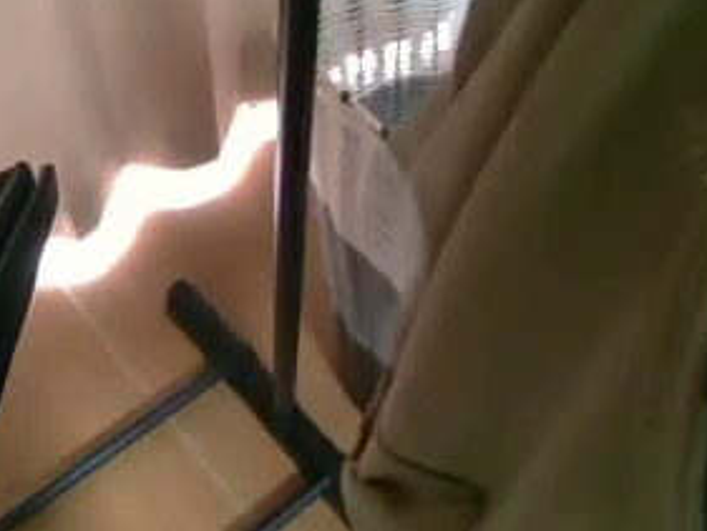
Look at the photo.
lens-to-surface at column 220, row 391 distance ... 871 millimeters.
sensor-to-surface at column 84, row 169 distance ... 782 millimeters.
camera range to the surface at column 101, row 200 ... 830 millimeters.
the surface at column 129, row 225 depth (from camera) ... 887 millimeters.
the surface at column 38, row 426 observed depth ... 832 millimeters.
the surface at column 179, row 172 depth value ... 879 millimeters.
lens-to-surface at column 215, row 195 distance ... 949 millimeters.
